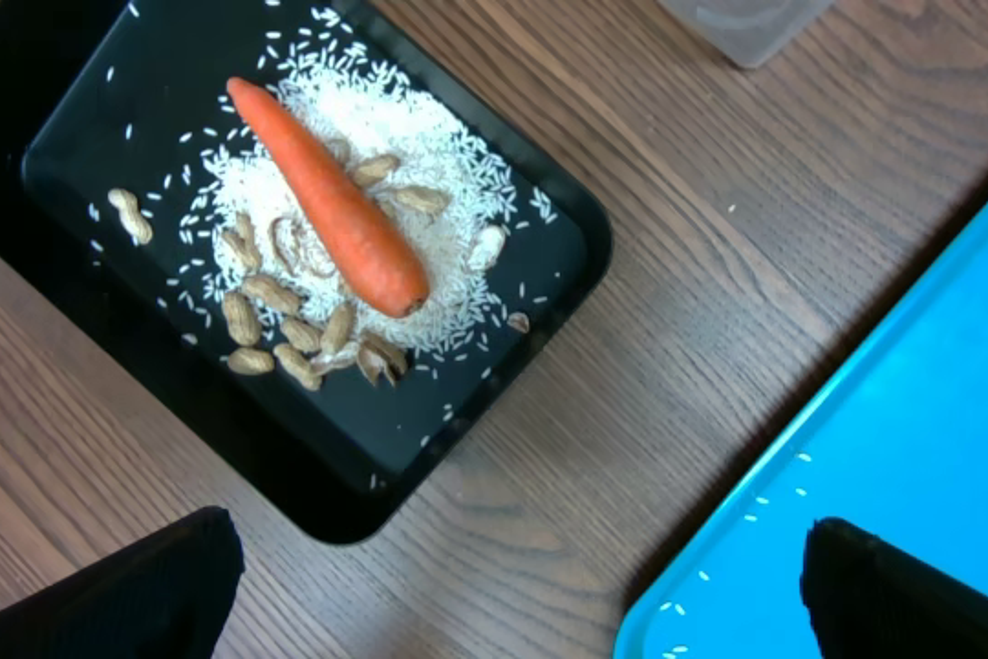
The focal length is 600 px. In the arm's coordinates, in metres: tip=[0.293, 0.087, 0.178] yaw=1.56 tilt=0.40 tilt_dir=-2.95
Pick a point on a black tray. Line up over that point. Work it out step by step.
Black tray: at (32, 118)
Spot straight below the gripper: (555, 381)
Offset right in the image ~ -0.250 m
Offset up in the image ~ 0.122 m
Image right, in the arm's axes = (cos(yaw), sin(yaw)) = (cos(1.56), sin(1.56)) = (0.011, 1.000)
Image up, in the arm's axes = (-sin(yaw), cos(yaw)) = (-1.000, 0.011)
Move = offset right * image right + offset up * image up = -0.250 * (0.011, 1.000) + 0.122 * (-1.000, 0.011) = (-0.125, -0.249) m
Target = tip + move = (0.293, 0.087) + (-0.125, -0.249) = (0.168, -0.162) m
Length of the move = sqrt((-0.125)**2 + (-0.249)**2) = 0.279 m
Lined up before the move (within 0.02 m)? 0.279 >= 0.02, so no
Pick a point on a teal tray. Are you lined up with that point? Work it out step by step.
Teal tray: at (943, 449)
Spot straight below the gripper: (555, 381)
Offset right in the image ~ 0.170 m
Offset up in the image ~ -0.026 m
Image right, in the arm's axes = (cos(yaw), sin(yaw)) = (cos(1.56), sin(1.56)) = (0.011, 1.000)
Image up, in the arm's axes = (-sin(yaw), cos(yaw)) = (-1.000, 0.011)
Move = offset right * image right + offset up * image up = 0.170 * (0.011, 1.000) + (-0.026) * (-1.000, 0.011) = (0.028, 0.170) m
Target = tip + move = (0.293, 0.087) + (0.028, 0.170) = (0.321, 0.257) m
Length of the move = sqrt(0.028**2 + 0.170**2) = 0.172 m
Lined up (within 0.02 m)? 0.172 >= 0.02, so no
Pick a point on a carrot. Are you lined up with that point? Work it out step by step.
Carrot: at (377, 262)
Spot straight below the gripper: (555, 381)
Offset right in the image ~ -0.070 m
Offset up in the image ~ 0.052 m
Image right, in the arm's axes = (cos(yaw), sin(yaw)) = (cos(1.56), sin(1.56)) = (0.011, 1.000)
Image up, in the arm's axes = (-sin(yaw), cos(yaw)) = (-1.000, 0.011)
Move = offset right * image right + offset up * image up = -0.070 * (0.011, 1.000) + 0.052 * (-1.000, 0.011) = (-0.053, -0.069) m
Target = tip + move = (0.293, 0.087) + (-0.053, -0.069) = (0.240, 0.018) m
Length of the move = sqrt((-0.053)**2 + (-0.069)**2) = 0.087 m
Lined up (within 0.02 m)? 0.087 >= 0.02, so no
